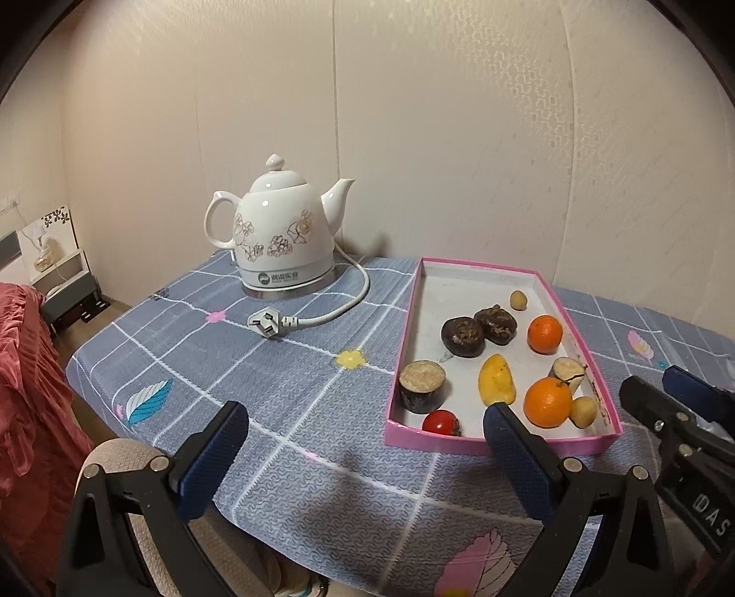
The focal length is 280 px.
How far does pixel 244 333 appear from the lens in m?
0.290

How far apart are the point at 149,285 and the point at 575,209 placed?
4.019 feet

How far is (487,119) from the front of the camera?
320 mm

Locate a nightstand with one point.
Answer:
[55, 280]

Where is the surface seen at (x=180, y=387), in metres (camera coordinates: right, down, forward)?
(-0.167, 0.062, 0.211)

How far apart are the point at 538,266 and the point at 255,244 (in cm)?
43.0

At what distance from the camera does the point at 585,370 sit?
0.203 metres

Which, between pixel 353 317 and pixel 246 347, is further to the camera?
pixel 353 317

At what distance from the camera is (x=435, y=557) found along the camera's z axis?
0.108 m

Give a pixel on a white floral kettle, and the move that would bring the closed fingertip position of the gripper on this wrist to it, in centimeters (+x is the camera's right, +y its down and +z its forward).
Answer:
[283, 239], offset (-10.1, -13.3, 19.7)

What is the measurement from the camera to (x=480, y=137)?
340 millimetres

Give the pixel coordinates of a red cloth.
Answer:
(28, 391)

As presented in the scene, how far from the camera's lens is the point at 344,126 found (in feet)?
1.307

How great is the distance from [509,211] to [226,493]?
19.14 inches

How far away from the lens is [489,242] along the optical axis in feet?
1.361

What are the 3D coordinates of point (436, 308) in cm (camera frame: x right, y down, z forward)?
(8.4, -1.3, 32.9)

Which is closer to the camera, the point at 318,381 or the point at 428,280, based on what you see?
the point at 318,381

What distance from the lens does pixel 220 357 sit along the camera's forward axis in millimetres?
251

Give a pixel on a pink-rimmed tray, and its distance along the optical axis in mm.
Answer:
(465,384), 220 mm

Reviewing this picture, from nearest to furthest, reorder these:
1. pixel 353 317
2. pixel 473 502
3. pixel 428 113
pixel 473 502
pixel 353 317
pixel 428 113

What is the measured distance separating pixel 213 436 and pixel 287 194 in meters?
0.322
